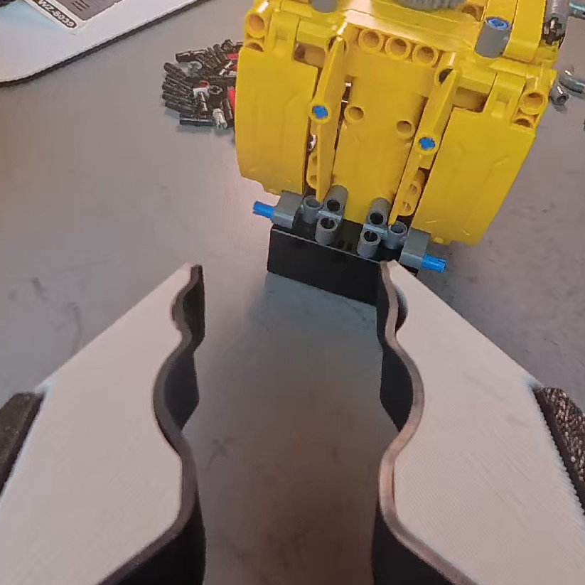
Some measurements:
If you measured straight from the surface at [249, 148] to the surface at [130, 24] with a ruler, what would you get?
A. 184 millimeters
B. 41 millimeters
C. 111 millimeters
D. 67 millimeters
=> A. 184 millimeters
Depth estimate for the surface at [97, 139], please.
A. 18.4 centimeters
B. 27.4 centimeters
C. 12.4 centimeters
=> B. 27.4 centimeters
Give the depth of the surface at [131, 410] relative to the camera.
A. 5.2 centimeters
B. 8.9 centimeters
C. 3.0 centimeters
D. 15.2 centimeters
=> B. 8.9 centimeters
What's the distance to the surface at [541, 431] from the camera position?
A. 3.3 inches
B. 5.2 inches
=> A. 3.3 inches
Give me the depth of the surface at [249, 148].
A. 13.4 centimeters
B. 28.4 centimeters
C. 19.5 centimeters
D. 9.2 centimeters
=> C. 19.5 centimeters
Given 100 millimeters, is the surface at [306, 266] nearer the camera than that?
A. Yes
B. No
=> B. No
